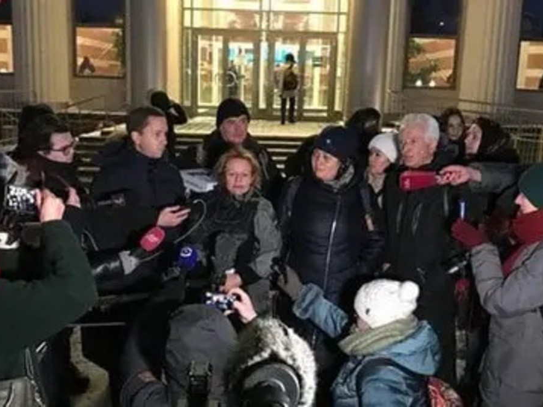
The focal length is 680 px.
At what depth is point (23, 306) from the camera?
2503mm

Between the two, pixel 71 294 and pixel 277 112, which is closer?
pixel 71 294

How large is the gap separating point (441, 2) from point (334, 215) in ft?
60.3

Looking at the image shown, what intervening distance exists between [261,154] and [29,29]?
1505 cm

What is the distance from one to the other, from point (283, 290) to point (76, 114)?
17.1 meters

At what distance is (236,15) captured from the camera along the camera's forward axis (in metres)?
22.3

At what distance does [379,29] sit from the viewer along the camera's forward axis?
1802cm

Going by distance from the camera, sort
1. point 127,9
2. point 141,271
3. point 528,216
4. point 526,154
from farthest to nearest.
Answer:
point 127,9, point 526,154, point 141,271, point 528,216

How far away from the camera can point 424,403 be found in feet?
9.22

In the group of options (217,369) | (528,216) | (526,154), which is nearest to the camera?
(217,369)

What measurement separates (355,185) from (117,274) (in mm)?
1753

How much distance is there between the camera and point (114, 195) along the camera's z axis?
4604mm

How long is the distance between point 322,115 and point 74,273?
19.8 m

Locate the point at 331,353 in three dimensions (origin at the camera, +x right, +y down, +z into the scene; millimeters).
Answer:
(386, 969, 4391)

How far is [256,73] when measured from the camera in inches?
881

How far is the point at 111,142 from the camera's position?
5.24m

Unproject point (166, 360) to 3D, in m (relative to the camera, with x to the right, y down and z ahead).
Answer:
(-0.39, 0.59, 2.55)

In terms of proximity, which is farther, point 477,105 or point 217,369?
point 477,105

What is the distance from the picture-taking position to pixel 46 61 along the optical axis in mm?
19627

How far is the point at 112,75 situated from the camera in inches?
862

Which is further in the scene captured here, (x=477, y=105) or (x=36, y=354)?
(x=477, y=105)

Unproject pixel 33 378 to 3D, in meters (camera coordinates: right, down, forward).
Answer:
(-0.95, 0.69, 2.71)

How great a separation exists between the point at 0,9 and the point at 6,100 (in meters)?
3.15
